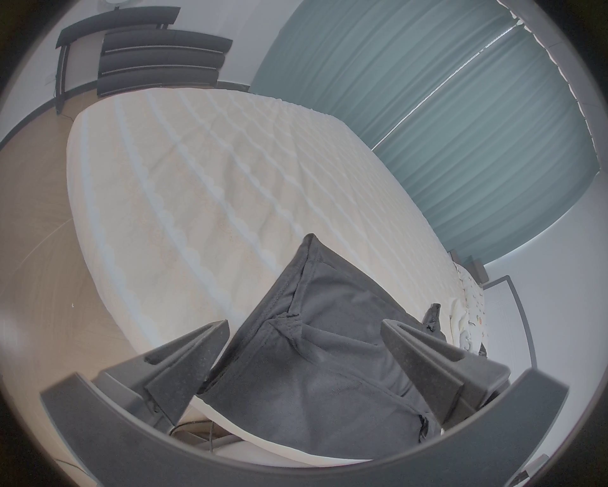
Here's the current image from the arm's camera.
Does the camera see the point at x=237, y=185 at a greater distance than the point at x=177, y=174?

Yes

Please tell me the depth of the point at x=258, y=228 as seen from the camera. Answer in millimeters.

227 millimeters

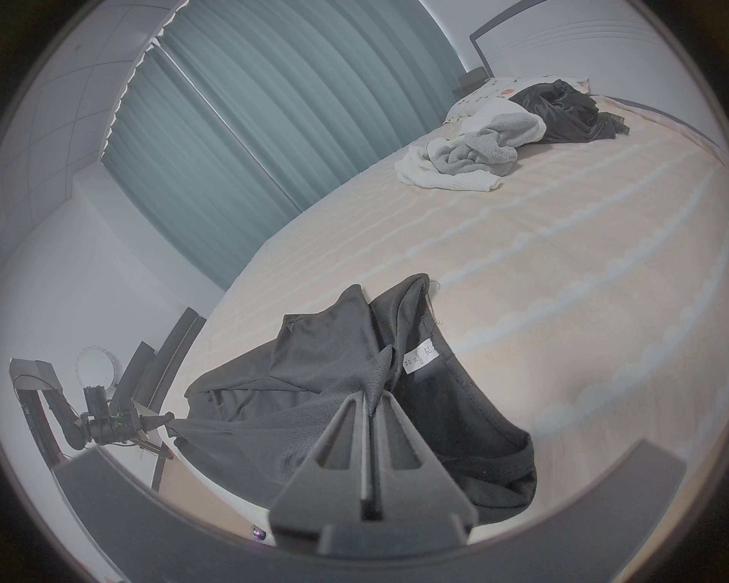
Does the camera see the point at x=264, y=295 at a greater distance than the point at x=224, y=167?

No

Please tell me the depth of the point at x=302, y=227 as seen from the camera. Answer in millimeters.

925 millimeters

